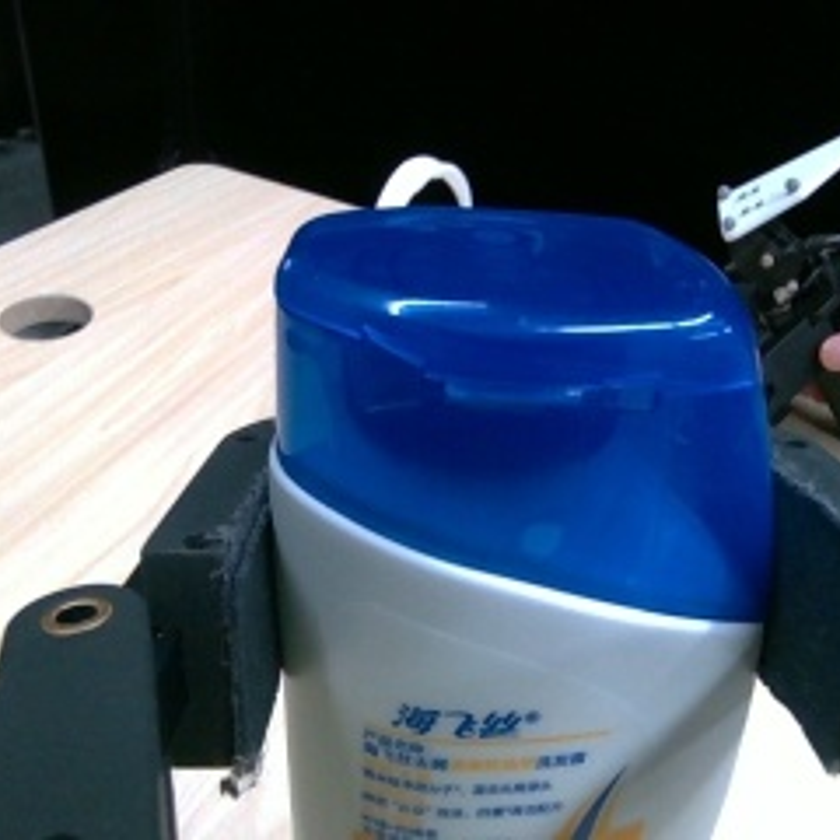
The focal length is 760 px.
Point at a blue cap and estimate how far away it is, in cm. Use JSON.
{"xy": [523, 425], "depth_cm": 6.8}
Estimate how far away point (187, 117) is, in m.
1.422
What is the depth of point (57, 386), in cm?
38.6
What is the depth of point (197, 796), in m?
0.244
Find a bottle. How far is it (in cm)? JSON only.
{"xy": [523, 533], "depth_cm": 7.1}
